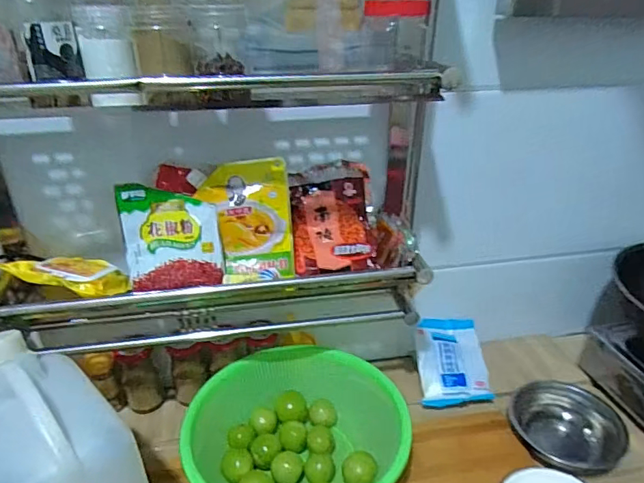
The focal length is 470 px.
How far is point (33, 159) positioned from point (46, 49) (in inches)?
7.42

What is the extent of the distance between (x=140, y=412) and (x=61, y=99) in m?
0.50

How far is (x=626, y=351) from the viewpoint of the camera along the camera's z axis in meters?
0.76

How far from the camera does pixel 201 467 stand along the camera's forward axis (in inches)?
25.84

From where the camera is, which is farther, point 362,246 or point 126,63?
point 362,246

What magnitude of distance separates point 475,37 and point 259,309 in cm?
50.1

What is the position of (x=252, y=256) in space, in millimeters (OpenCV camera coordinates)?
(-95, 21, 646)

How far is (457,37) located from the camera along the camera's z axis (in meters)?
0.65

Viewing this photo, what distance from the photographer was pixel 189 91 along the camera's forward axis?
20.14 inches

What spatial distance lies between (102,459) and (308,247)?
35.9 cm

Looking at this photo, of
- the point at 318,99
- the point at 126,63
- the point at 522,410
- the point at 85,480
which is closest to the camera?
the point at 85,480

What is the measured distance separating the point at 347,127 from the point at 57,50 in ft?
1.16

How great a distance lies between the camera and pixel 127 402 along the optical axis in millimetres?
765

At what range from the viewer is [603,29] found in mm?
1468

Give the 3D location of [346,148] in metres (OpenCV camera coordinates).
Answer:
(0.036, -0.134, 0.688)

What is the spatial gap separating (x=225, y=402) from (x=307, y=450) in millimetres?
139

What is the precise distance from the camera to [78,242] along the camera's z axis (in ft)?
2.23

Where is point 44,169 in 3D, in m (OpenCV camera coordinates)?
(-0.357, -0.093, 0.624)

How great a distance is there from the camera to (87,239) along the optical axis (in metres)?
0.68

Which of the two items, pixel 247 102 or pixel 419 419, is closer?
pixel 247 102

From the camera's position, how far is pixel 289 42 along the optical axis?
61.8 centimetres

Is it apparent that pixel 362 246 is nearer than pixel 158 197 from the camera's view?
No

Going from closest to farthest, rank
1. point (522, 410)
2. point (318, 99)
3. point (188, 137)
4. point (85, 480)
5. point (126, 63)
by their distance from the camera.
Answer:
point (85, 480) < point (126, 63) < point (318, 99) < point (188, 137) < point (522, 410)
